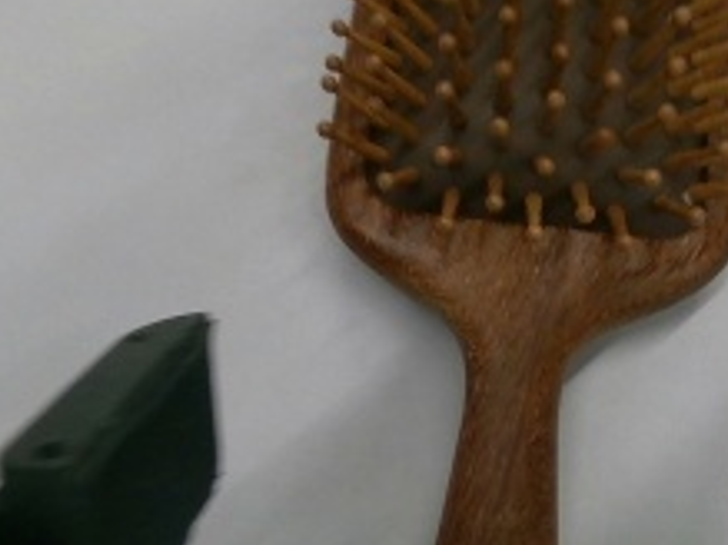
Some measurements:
Less than 10 inches from the camera: is that where the spot at pixel (1, 134) is? Yep.
How far away does the spot at pixel (629, 506) sit from the point where this was shot, in inches? Tell me briefly. The depth is 5.2 inches.
Which is nearer to the camera, would you say: the spot at pixel (157, 516) or the spot at pixel (231, 433)? Tell me briefly. the spot at pixel (157, 516)
